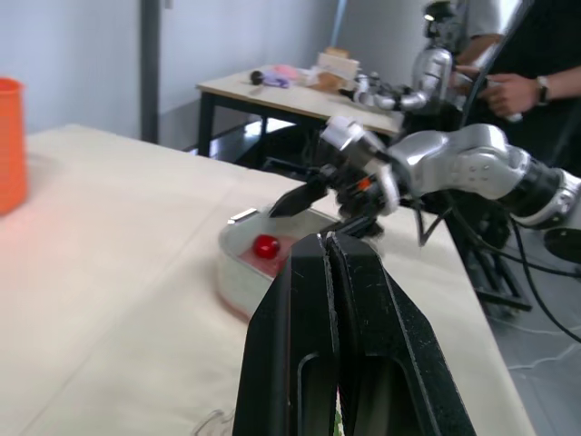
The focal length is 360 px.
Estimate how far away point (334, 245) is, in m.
0.083
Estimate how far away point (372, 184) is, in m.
0.344
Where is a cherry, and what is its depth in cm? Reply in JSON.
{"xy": [267, 245], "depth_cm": 39.1}
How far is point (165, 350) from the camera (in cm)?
31.9
